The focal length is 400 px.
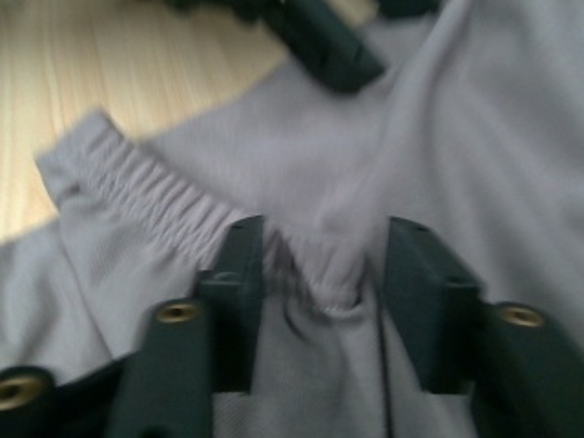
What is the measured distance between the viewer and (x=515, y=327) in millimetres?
62

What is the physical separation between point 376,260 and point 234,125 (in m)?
0.08

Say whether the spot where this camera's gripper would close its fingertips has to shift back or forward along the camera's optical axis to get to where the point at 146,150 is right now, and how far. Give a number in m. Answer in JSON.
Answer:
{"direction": "forward", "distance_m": 0.040}

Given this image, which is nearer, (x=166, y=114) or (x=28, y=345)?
(x=28, y=345)

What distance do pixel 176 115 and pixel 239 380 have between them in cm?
12.0

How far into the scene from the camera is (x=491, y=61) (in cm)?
14.2

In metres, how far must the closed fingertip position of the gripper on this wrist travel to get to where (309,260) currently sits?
0.01

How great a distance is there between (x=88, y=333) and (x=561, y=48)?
0.552ft

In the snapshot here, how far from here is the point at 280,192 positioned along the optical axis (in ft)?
0.39

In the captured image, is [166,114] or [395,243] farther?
[166,114]

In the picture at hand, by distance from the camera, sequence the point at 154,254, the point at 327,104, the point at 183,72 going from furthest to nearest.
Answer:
the point at 183,72
the point at 327,104
the point at 154,254

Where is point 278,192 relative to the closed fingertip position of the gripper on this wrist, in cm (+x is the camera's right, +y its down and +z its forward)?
(-1.1, -1.4, 0.7)

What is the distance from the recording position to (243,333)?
0.234ft

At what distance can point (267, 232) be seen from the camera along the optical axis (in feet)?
0.35

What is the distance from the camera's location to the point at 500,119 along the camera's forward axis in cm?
12.5

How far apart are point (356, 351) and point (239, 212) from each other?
5.2cm

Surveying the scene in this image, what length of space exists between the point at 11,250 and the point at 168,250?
0.06m

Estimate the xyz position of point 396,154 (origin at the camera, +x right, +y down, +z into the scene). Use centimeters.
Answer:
(3.1, -1.9, 11.6)

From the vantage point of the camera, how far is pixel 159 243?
11.9 centimetres

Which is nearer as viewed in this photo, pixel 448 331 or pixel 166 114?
pixel 448 331

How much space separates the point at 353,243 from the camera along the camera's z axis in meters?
0.10

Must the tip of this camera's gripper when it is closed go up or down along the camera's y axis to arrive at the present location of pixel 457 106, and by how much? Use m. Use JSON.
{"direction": "up", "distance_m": 0.043}

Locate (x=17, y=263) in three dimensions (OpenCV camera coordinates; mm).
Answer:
(-89, 15, 127)

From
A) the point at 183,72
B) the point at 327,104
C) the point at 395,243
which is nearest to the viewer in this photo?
the point at 395,243

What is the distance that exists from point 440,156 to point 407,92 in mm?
31

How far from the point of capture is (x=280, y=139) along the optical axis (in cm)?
13.5

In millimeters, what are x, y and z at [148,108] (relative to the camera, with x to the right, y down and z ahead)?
(-60, -46, 165)
